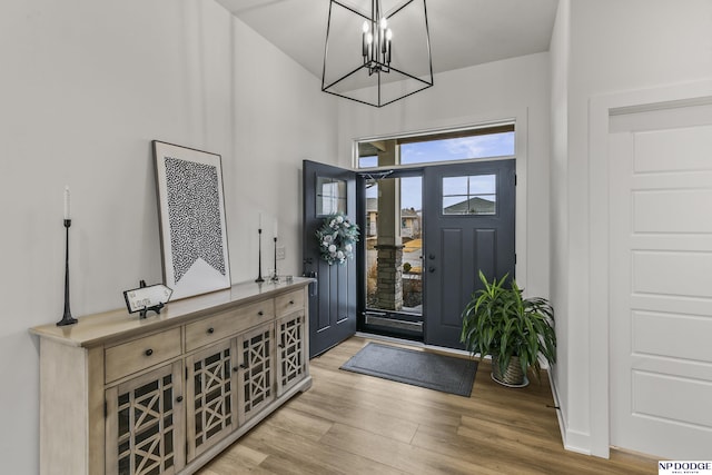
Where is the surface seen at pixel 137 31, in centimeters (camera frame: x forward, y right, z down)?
(214, -138, -130)

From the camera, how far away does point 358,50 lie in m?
3.45

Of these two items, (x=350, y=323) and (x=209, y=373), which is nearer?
(x=209, y=373)

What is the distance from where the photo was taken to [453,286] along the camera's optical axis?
3881 millimetres

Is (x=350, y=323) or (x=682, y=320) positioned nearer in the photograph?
(x=682, y=320)

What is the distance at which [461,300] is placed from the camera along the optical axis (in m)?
3.85

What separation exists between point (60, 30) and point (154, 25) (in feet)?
1.96

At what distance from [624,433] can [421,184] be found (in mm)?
2994

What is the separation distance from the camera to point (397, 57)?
11.7ft

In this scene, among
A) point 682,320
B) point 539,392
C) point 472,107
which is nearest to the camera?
point 682,320

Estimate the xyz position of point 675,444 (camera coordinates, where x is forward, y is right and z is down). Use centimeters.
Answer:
(204, 193, 125)

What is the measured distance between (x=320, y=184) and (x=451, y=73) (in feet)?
6.38

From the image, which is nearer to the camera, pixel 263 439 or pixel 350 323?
pixel 263 439

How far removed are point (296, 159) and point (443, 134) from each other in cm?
176

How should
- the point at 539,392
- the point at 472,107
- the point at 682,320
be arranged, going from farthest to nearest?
1. the point at 472,107
2. the point at 539,392
3. the point at 682,320

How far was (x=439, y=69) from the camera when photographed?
151 inches

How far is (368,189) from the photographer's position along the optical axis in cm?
457

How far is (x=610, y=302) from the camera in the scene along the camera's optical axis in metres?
2.18

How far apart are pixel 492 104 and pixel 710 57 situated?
1.91m

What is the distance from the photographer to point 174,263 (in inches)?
88.7

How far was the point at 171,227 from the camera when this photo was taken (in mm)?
2256

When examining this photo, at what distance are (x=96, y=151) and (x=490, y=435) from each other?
3065 mm

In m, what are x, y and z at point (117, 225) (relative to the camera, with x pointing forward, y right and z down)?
(2.03, -1.43, -0.07)
